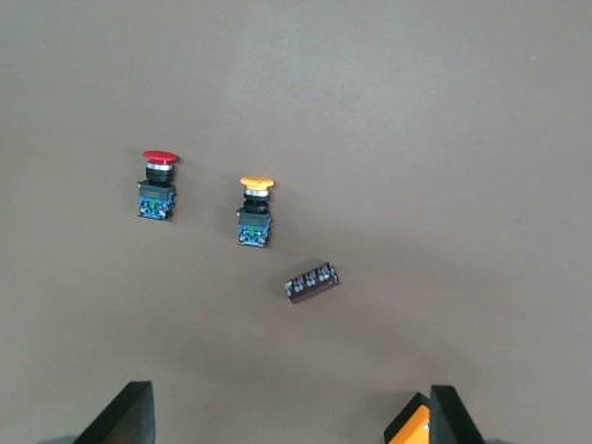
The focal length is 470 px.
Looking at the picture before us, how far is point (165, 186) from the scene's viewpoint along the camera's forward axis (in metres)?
0.57

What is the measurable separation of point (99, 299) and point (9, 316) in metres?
0.13

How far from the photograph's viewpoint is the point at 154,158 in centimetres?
55.3

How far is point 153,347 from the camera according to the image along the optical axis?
62.7 cm

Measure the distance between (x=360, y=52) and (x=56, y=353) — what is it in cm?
54.9

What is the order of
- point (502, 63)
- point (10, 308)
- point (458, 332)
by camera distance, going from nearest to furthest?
point (502, 63)
point (458, 332)
point (10, 308)

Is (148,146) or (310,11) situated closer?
(310,11)

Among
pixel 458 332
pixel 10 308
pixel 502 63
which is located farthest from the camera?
pixel 10 308

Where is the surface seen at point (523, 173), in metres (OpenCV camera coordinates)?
(0.269, -0.058, 0.539)

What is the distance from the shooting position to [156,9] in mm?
555

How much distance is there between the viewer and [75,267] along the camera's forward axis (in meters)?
0.62

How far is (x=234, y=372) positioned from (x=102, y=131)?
345 mm

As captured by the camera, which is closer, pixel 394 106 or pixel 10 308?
pixel 394 106

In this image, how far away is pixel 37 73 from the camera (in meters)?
0.58

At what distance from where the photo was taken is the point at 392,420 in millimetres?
609

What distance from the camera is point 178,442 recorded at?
2.122ft

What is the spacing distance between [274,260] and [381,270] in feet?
0.44

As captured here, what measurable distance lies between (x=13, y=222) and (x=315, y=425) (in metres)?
0.47

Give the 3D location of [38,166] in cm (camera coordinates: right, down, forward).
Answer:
(-31.9, -6.9, 60.3)

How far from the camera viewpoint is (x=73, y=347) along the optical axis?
0.64 meters

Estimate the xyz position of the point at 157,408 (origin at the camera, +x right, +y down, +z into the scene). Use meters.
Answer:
(-0.185, 0.250, 0.641)

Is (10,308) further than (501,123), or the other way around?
(10,308)

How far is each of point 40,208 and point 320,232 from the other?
354 millimetres
